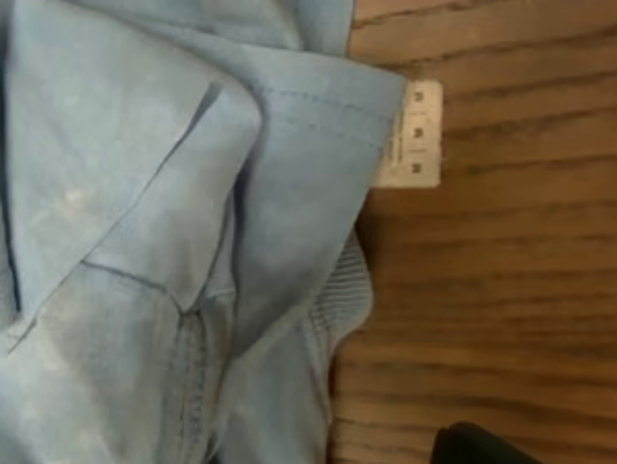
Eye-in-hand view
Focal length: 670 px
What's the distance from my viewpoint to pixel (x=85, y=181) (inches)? 6.1 inches or so.
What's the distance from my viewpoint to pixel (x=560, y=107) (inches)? 6.7 inches or so.
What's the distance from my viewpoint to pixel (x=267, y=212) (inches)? 6.1 inches or so.
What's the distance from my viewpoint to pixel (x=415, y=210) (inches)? 7.0 inches or so.
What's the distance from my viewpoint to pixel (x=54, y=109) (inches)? 6.1 inches or so.
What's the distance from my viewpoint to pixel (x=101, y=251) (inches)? 6.1 inches or so.
